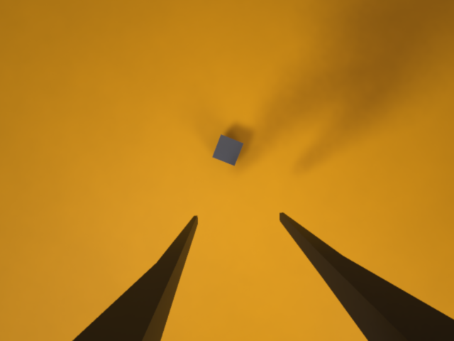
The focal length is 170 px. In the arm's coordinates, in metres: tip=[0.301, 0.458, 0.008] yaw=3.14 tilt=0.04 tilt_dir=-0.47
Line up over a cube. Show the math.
Cube: at (228, 150)
Where the gripper would land: (236, 199)
Gap right in the image ~ -0.007 m
Gap up in the image ~ 0.050 m
Image right, in the arm's axes = (cos(yaw), sin(yaw)) = (cos(3.14), sin(3.14)) = (-1.000, 0.002)
Image up, in the arm's axes = (-sin(yaw), cos(yaw)) = (-0.002, -1.000)
Move = gap right * image right + gap up * image up = -0.007 * (-1.000, 0.002) + 0.050 * (-0.002, -1.000) = (0.007, -0.050) m
New position = tip + move = (0.301, 0.458) + (0.007, -0.050) = (0.308, 0.408) m
Length of the move = sqrt(0.007**2 + (-0.050)**2) = 0.050 m
Lined up already (within 0.02 m)? 0.050 >= 0.02, so no
